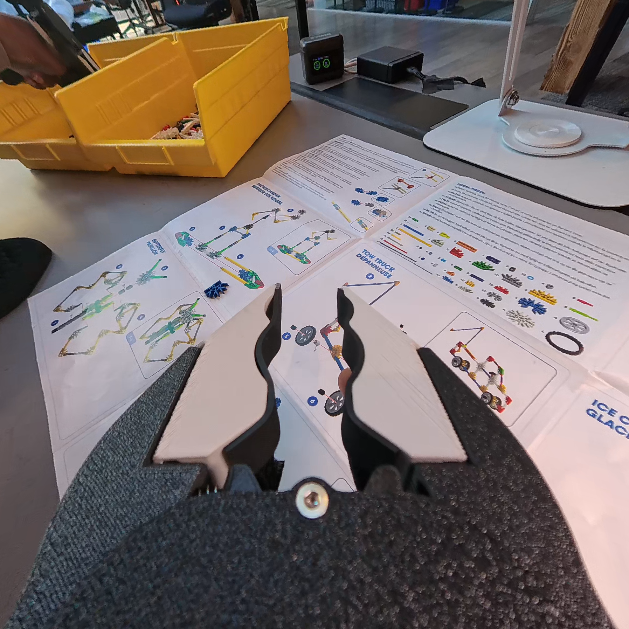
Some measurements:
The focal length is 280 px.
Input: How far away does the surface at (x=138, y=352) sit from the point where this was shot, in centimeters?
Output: roughly 22.7cm
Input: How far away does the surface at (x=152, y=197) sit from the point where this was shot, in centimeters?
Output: roughly 37.6cm
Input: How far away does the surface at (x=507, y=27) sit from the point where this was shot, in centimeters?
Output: roughly 281.2cm
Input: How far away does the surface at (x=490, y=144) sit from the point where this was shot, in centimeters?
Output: roughly 33.4cm
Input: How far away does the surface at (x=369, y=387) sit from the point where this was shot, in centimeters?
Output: roughly 8.0cm
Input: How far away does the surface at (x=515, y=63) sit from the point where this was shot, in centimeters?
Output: roughly 32.6cm
